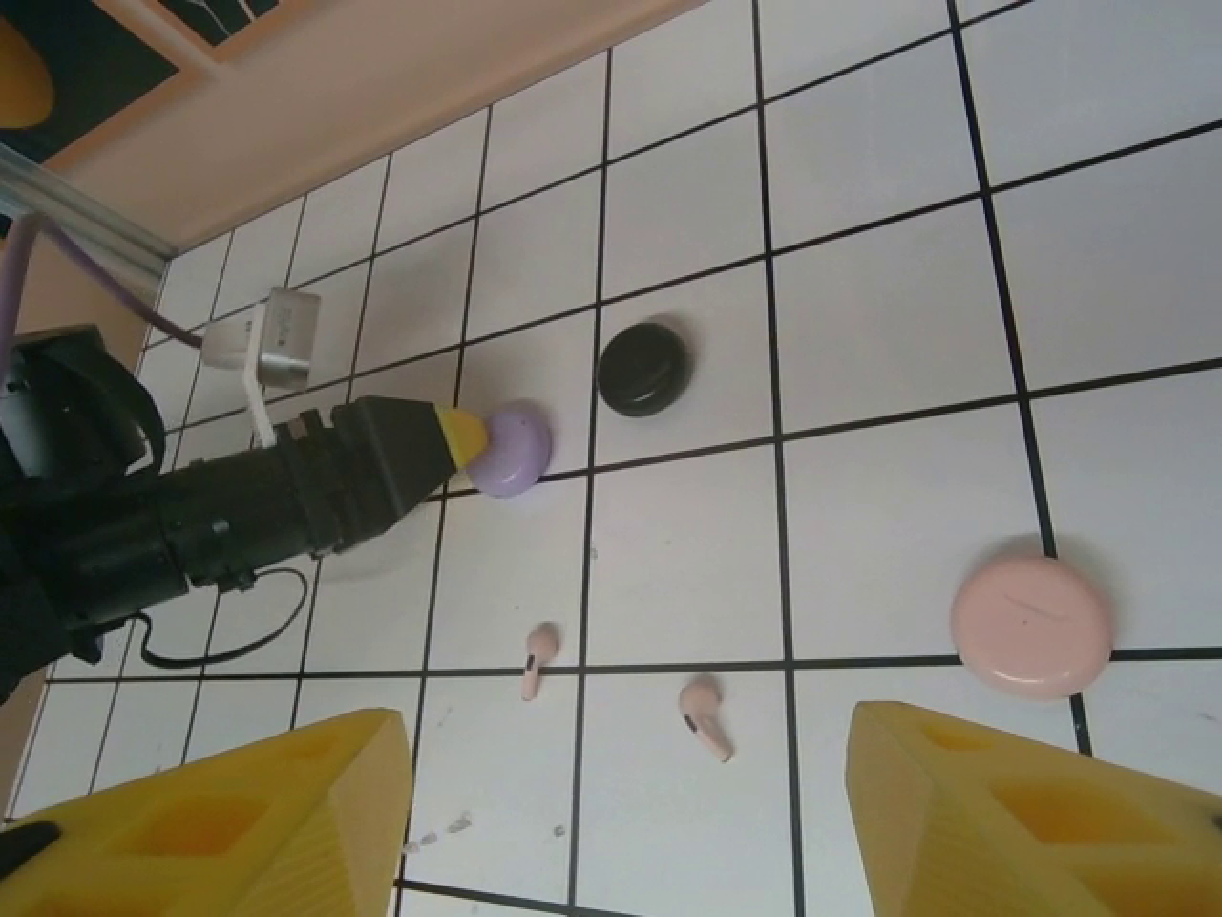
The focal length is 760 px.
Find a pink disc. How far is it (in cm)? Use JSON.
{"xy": [1028, 621], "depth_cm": 25.3}
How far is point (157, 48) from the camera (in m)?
0.557
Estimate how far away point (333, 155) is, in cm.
63.8
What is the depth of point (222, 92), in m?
0.591
